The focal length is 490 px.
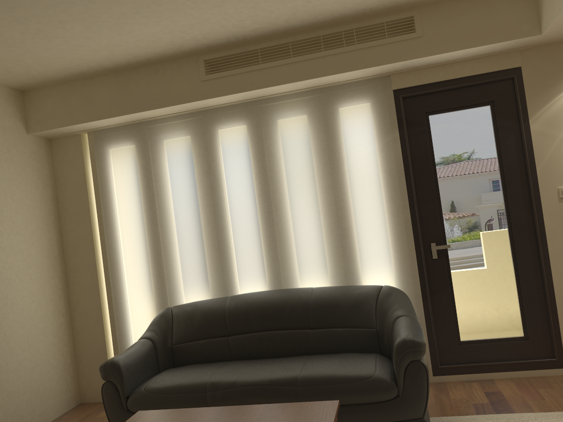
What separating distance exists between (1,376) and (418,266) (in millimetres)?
3469

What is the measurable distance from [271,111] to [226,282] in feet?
5.21

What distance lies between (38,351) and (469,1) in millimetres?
4587

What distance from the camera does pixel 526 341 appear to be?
391 centimetres

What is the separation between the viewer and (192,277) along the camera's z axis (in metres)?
4.47

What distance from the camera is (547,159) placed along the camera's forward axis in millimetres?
3860

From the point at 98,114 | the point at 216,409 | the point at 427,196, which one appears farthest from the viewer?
the point at 98,114

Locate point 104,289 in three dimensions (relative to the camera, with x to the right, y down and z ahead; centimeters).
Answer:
(-173, 77, 478)

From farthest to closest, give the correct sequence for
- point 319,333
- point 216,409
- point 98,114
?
point 98,114 → point 319,333 → point 216,409

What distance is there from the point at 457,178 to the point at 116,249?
10.3 feet

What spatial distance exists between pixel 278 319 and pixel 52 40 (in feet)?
8.79

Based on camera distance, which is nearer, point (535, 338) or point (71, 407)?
point (535, 338)

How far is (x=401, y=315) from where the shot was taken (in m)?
3.61

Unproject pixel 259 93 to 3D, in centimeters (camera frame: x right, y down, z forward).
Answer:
(-19, -101, 416)

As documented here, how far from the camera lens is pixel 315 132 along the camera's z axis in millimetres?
4232

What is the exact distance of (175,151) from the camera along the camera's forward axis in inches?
177

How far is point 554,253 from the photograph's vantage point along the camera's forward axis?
151 inches

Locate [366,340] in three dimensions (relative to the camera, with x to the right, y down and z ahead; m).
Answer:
(0.64, 0.98, 3.70)

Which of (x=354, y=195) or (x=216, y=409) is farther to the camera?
(x=354, y=195)

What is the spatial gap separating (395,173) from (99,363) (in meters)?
3.29

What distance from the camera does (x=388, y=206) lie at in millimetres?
4101

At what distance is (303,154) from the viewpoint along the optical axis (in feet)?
14.0

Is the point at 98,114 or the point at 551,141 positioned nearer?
the point at 551,141
